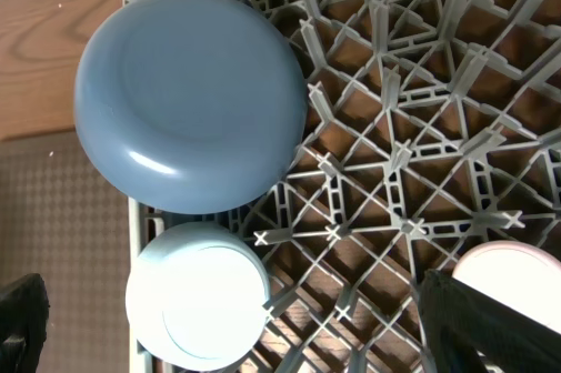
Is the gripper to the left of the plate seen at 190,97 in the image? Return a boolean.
False
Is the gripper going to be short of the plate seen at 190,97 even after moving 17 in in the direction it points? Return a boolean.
False
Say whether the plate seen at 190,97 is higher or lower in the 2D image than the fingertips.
Higher
